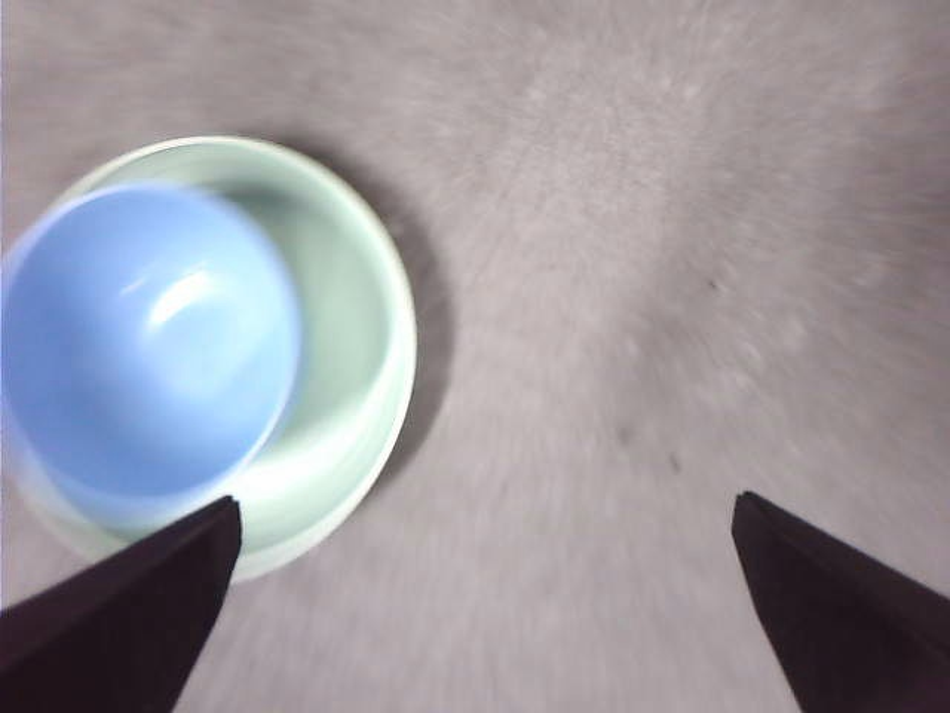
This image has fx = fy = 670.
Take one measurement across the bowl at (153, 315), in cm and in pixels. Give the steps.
True size ≈ 13.2 cm
Edges: (151, 184), (151, 511)
Size in pixels = 511 − 184 = 327 px
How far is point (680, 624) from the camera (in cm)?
29.0
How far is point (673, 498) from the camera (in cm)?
29.4
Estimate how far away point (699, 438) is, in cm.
29.4
